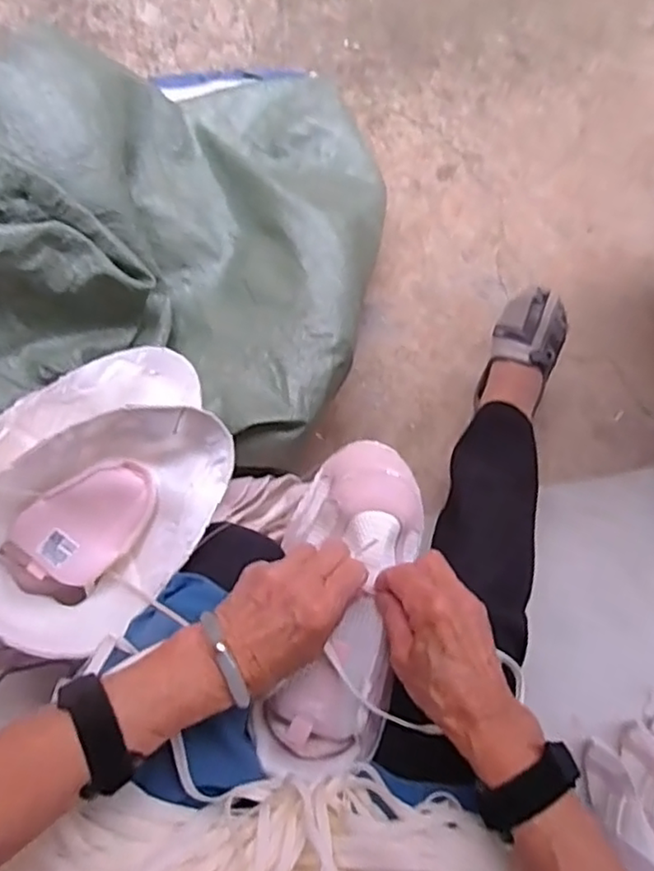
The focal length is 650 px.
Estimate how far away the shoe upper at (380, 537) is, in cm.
49.7
